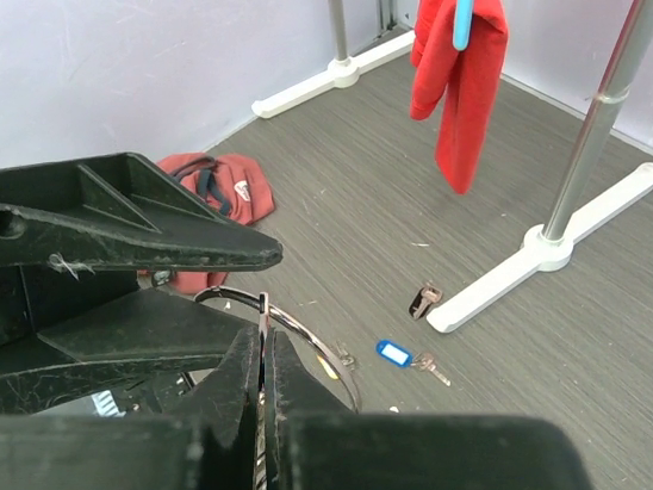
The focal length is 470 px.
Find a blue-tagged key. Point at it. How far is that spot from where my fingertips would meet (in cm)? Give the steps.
Where the fingertips would meet: at (263, 338), depth ~ 14.9 cm
Blue-tagged key: at (397, 354), depth ~ 58.9 cm
Ahead = object depth - fingertip depth = 58.9 - 14.9 = 44.0 cm
Right of the fingertips ~ 16.3 cm
Down from the fingertips ~ 7.4 cm
Distance = sqrt(ahead**2 + right**2 + down**2) = sqrt(44.0**2 + 16.3**2 + 7.4**2) = 47.5 cm
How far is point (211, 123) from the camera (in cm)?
93.0
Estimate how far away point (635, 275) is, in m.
0.567
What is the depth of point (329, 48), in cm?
95.6
